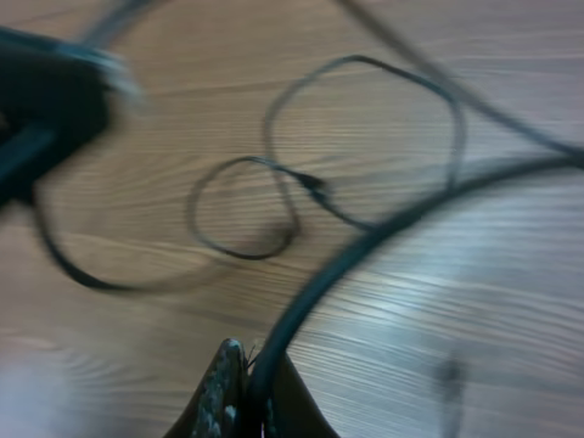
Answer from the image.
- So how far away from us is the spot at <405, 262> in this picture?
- Roughly 40.0 centimeters.
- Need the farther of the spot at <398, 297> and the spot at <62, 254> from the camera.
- The spot at <62, 254>.
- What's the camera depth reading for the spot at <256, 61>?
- Roughly 49.6 centimeters.
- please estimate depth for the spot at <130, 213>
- Roughly 53.3 centimeters.
